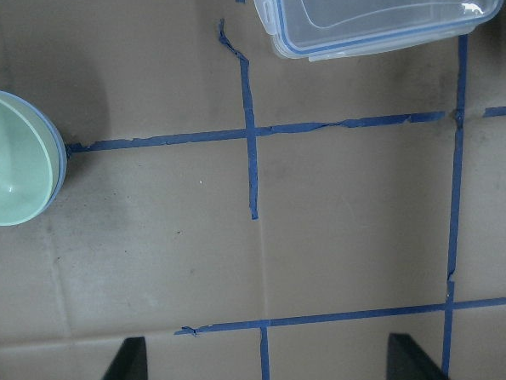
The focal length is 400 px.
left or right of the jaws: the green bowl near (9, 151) Left, judging by the image.
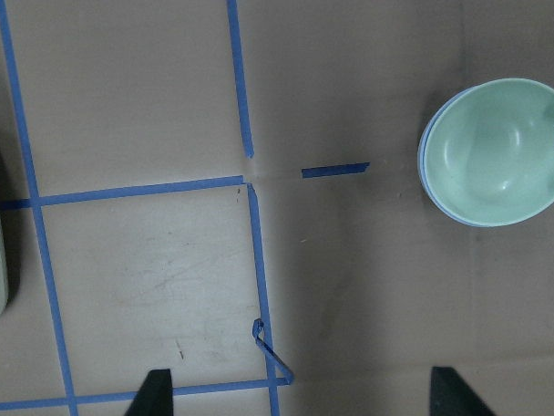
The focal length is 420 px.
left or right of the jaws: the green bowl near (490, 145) Right, judging by the image.
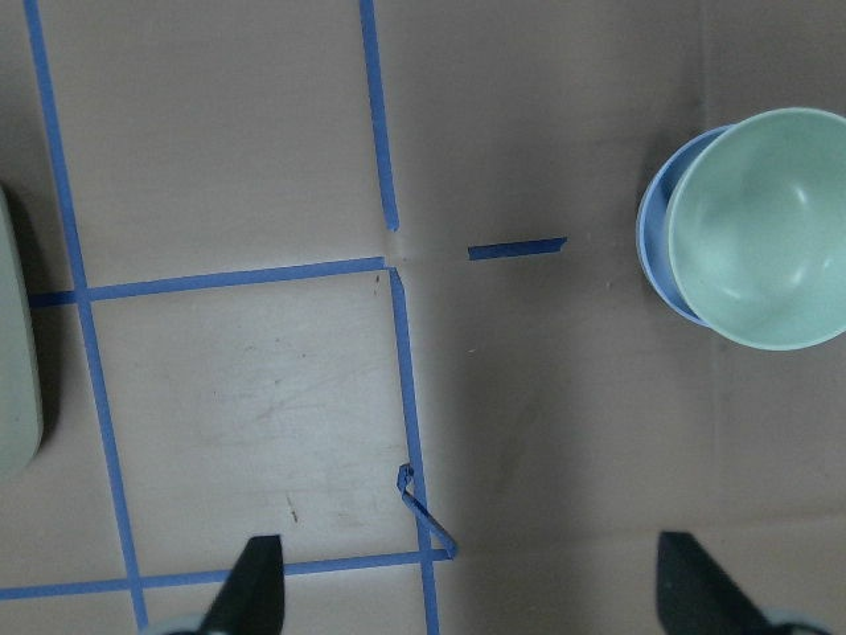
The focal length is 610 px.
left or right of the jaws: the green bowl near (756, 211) Right, judging by the image.
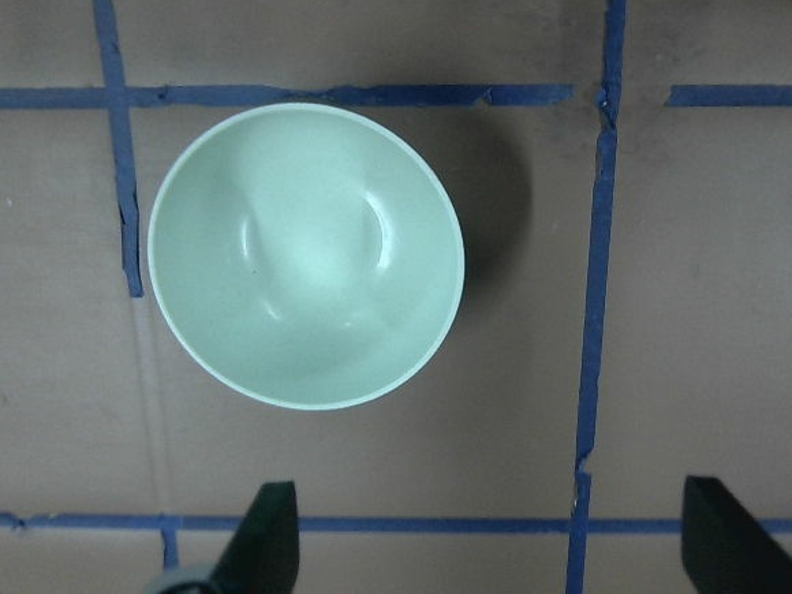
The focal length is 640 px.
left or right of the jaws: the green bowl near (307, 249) Left, judging by the image.
